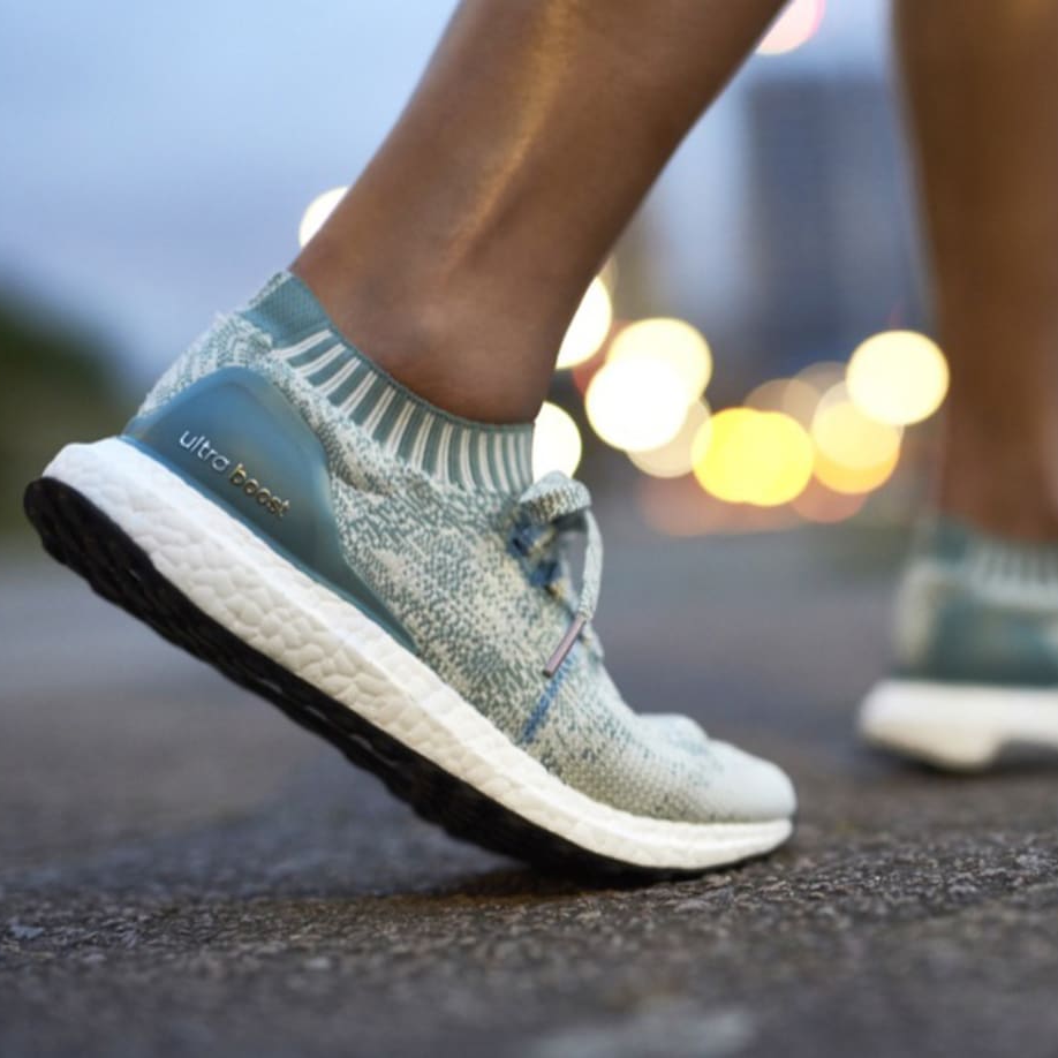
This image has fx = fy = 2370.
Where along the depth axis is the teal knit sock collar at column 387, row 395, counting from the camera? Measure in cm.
77.8 centimeters
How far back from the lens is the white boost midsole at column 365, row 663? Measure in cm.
74.9 centimeters
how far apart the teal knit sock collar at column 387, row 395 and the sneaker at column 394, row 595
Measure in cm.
6.6 centimeters
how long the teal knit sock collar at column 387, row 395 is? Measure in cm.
10.7 centimeters
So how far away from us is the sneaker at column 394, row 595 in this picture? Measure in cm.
76.7 centimeters
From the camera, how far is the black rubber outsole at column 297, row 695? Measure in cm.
75.3 centimeters
